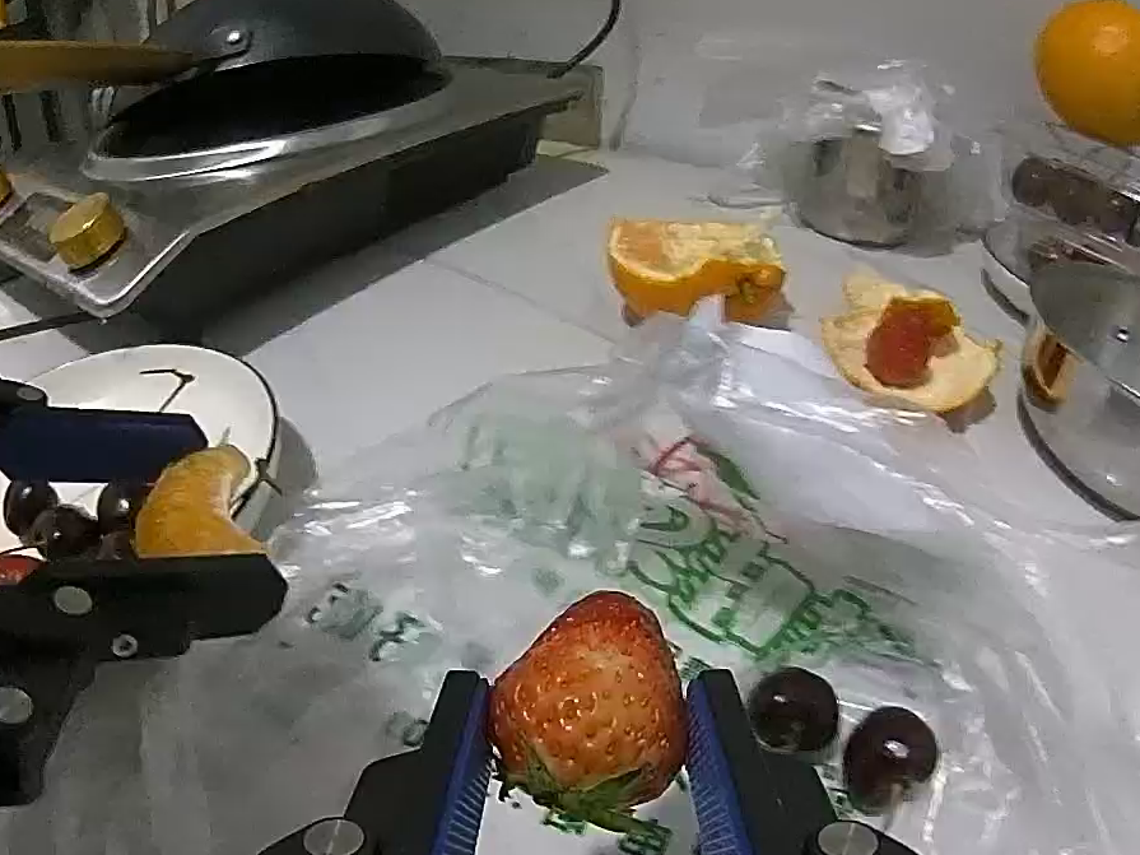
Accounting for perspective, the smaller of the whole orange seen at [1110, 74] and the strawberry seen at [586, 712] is the strawberry.
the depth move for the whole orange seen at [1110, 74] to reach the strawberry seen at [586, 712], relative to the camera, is closer
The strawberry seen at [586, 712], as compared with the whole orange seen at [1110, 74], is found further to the left in the image.
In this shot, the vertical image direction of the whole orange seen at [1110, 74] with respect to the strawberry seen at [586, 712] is up.
